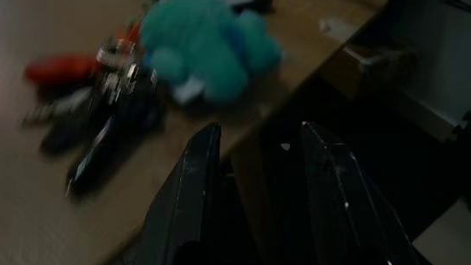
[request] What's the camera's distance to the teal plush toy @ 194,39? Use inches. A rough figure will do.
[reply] 9 inches
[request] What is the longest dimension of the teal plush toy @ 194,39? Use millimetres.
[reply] 91 millimetres
